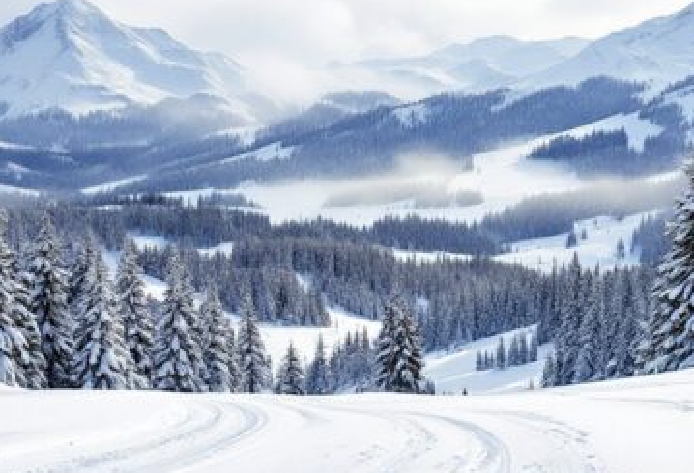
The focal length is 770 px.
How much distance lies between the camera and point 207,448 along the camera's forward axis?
9.39m

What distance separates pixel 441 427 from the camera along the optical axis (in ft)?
38.5

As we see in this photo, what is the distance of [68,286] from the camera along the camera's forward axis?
4519 cm

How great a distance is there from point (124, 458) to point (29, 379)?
1266 inches

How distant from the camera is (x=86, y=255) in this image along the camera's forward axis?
43385mm

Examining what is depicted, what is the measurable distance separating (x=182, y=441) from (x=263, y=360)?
52.1 m

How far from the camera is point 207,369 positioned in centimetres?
5115

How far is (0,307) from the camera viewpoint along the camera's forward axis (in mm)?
35131

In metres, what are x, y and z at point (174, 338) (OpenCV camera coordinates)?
(-10.37, 6.26, 46.36)

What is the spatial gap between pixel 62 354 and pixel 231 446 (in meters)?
34.2

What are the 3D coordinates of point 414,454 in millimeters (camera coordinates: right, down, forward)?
(801, 2601, 8956)

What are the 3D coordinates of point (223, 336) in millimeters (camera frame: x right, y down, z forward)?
(-8572, 7067, 53254)

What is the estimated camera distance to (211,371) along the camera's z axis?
5123 cm

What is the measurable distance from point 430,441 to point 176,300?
38347 mm

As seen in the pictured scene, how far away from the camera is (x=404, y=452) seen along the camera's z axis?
9.09 m

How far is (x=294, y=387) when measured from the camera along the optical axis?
67.2 meters

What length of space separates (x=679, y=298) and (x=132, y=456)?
27174 mm

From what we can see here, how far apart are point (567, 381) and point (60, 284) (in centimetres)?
4970

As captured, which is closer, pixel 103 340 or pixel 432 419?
pixel 432 419
